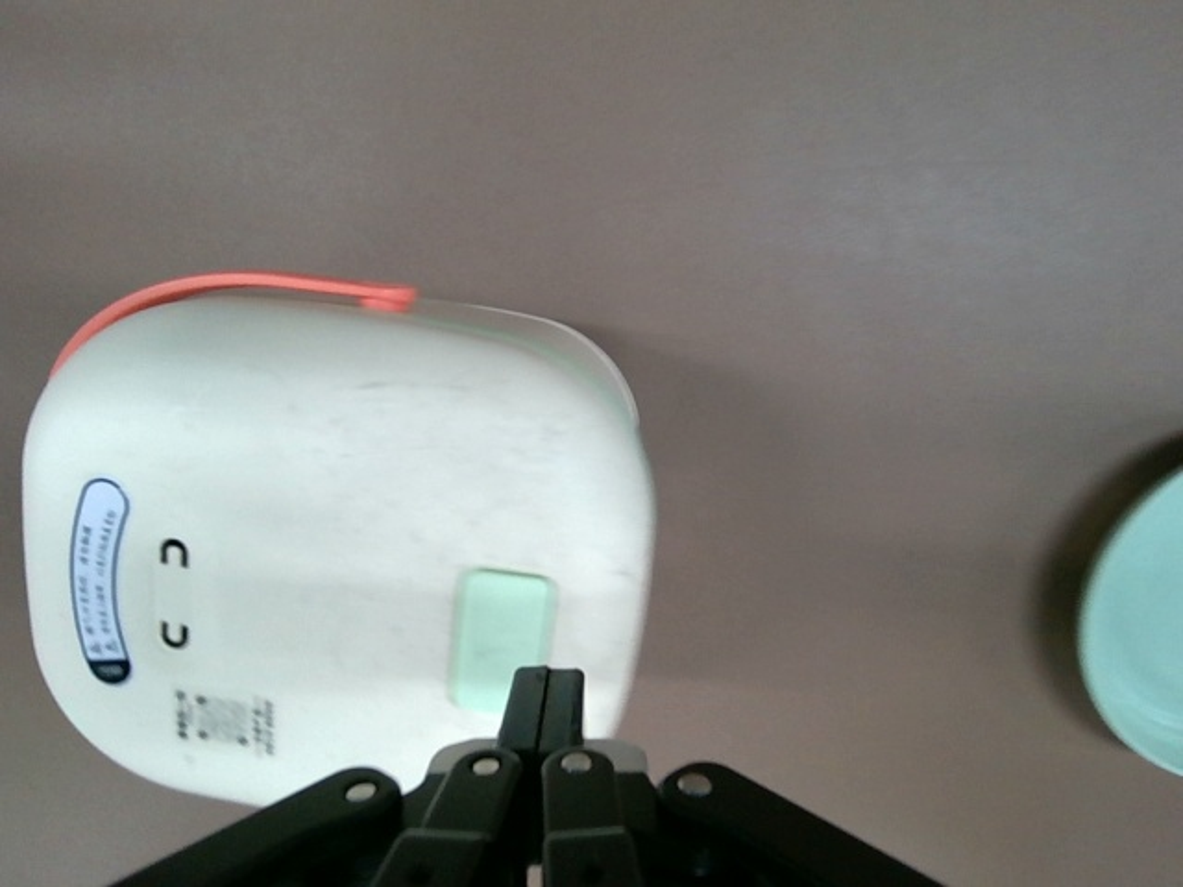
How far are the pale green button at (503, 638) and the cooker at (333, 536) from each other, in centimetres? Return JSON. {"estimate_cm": 5.4}
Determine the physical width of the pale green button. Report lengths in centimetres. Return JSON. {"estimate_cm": 2.8}
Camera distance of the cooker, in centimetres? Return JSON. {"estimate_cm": 18.9}
